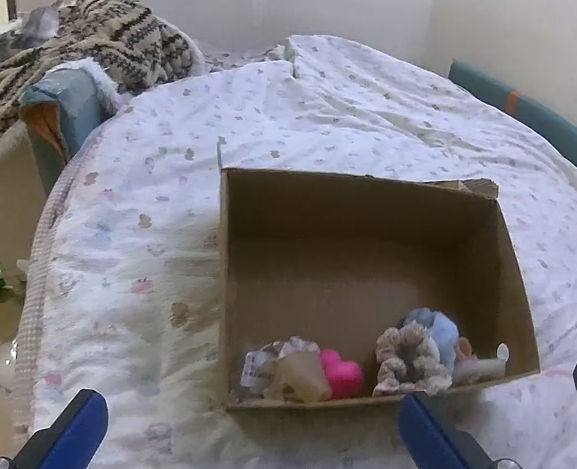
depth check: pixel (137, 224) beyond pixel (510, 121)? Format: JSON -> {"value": false}
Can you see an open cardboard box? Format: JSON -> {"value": true}
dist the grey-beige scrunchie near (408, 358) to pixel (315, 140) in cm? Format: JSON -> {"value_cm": 56.4}
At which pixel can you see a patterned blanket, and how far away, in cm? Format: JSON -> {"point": [77, 47], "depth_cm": 52.5}
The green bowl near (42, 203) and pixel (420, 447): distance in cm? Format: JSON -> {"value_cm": null}
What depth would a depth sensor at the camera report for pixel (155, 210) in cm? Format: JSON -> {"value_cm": 45.8}
